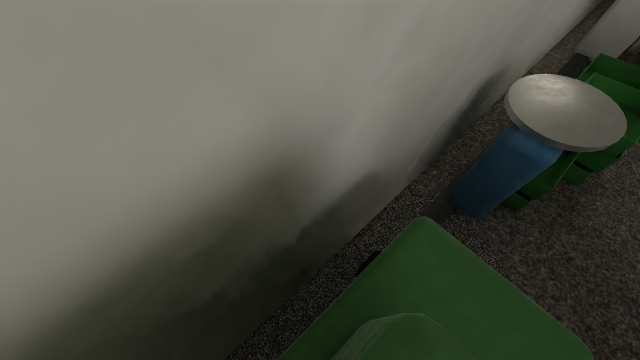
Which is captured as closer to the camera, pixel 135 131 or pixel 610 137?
pixel 135 131

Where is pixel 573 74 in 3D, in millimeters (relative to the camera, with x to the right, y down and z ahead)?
(2864, -1192, 2821)

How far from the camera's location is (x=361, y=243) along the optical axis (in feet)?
6.595

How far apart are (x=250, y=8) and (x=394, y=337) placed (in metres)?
0.476

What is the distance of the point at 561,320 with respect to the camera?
1.684 m

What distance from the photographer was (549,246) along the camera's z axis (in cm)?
193.3

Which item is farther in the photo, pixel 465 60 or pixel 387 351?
pixel 465 60

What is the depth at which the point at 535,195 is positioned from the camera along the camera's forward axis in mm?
1910

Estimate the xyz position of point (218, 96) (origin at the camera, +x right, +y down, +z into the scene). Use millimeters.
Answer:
(-162, -134, 399)

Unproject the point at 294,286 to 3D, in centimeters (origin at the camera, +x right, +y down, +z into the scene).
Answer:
(-17.4, 72.6, 170.2)

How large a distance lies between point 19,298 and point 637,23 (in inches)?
183.37

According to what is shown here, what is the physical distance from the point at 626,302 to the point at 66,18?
295.4cm

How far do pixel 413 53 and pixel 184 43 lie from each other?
0.662m

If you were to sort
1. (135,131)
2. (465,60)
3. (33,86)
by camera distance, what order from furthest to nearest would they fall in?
(465,60), (135,131), (33,86)

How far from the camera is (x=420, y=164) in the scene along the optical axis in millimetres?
2031

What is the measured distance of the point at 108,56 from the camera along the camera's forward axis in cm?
27.6

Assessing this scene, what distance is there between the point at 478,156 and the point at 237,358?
254.2 cm

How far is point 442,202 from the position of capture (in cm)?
209.6

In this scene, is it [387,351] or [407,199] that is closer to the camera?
[387,351]

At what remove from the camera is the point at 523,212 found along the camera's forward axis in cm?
208.2

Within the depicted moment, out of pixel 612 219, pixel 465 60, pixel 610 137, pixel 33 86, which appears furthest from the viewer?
pixel 612 219

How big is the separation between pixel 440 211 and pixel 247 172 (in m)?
1.902

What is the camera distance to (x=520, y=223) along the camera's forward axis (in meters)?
2.036
